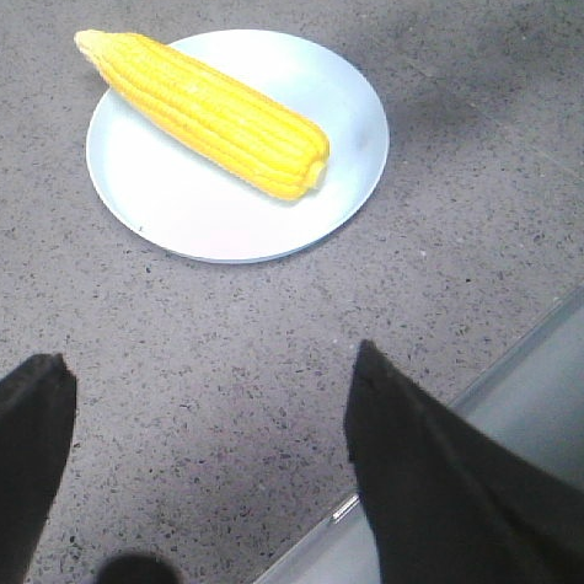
Teleop here, how wide is the corn at (228,122) so I can set the jaws? (Unit: cm) Just the number. 4.5
How far back from the lens is the plate at (167,193)? (Unit: cm) Just the number. 36.8
